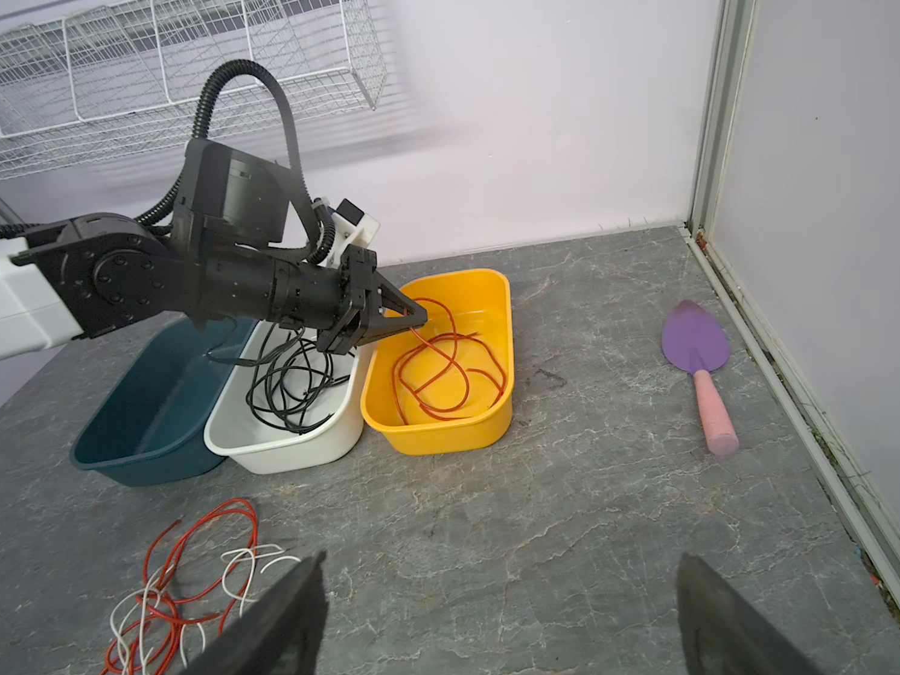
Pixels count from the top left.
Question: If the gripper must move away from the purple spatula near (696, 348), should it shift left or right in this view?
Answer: Left

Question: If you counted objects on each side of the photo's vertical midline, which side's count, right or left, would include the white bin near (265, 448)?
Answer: Left

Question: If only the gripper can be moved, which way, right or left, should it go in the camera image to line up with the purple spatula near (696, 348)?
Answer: Right

